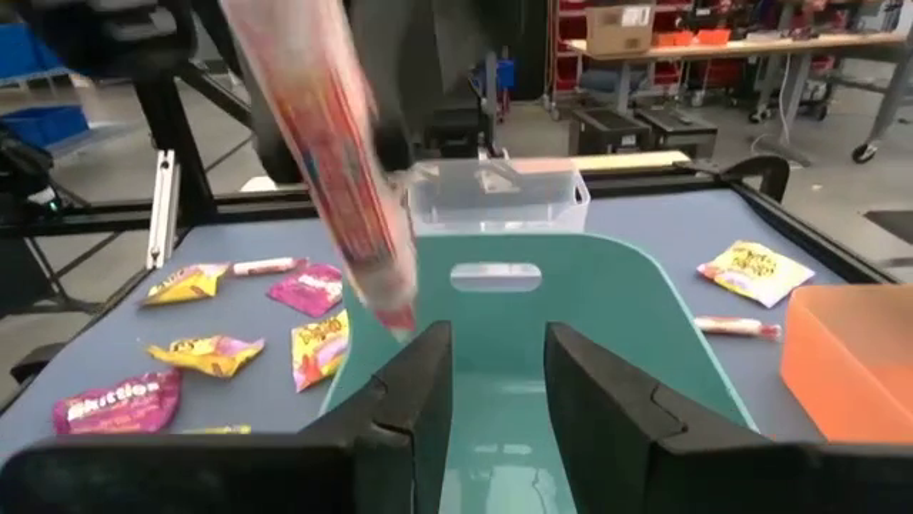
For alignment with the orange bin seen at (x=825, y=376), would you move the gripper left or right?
Right.
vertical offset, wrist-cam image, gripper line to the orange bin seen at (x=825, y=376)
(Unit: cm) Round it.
Down: 11 centimetres.
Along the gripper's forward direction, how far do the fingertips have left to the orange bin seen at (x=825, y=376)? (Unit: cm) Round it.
Around 14 centimetres.
